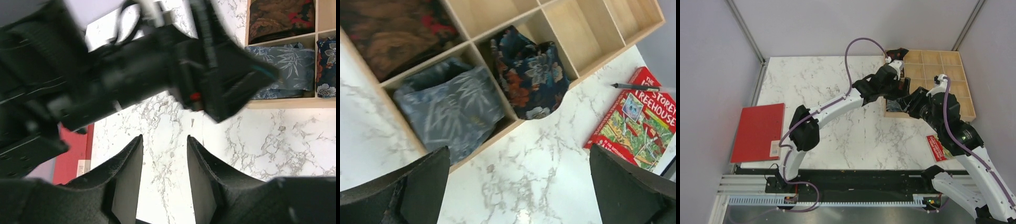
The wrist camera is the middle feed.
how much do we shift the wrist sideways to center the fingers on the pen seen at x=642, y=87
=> 211 millimetres right.
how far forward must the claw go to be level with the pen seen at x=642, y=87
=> Around 232 millimetres.
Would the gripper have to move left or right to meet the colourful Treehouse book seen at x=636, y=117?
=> Right.
